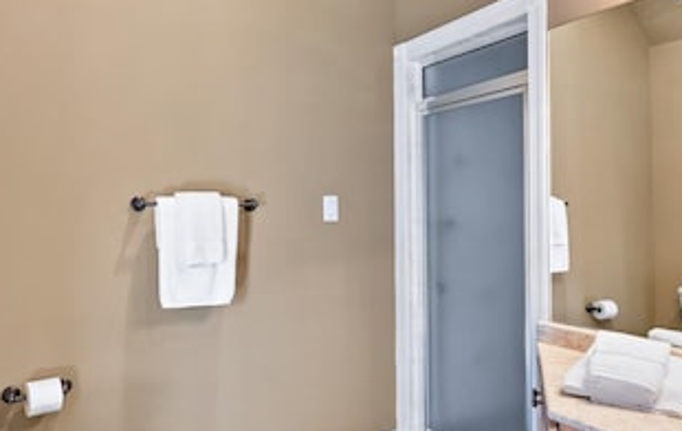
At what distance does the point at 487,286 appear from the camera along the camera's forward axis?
8.04 feet

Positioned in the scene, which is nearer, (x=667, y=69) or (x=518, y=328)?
(x=667, y=69)

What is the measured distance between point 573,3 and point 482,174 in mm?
801

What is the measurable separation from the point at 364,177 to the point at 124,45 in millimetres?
1173

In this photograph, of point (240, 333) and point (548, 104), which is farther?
point (240, 333)

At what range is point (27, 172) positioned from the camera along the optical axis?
2.07 m

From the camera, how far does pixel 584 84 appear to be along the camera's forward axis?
1886mm

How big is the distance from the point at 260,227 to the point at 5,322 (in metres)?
0.99

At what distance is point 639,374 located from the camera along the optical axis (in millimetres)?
1308

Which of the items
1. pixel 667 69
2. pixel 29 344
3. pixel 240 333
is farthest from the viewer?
pixel 240 333

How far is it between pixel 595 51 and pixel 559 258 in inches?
27.9

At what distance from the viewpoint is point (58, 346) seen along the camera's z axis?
2.10 metres

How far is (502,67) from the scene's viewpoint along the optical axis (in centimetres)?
233

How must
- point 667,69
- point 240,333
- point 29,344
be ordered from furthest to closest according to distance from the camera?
point 240,333 > point 29,344 > point 667,69

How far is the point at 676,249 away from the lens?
1653 mm

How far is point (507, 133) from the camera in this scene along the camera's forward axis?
232 centimetres

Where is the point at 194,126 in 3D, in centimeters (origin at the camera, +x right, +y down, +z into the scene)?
(-59, -36, 236)

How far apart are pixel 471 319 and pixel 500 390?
1.10 feet

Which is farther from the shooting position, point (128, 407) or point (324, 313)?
point (324, 313)

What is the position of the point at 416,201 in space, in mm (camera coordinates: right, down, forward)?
(386, -65, 2767)

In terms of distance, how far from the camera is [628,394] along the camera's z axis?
4.20 feet

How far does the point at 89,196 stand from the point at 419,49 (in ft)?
5.16

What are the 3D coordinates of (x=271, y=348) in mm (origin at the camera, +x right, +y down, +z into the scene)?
(-299, 599, 2520)
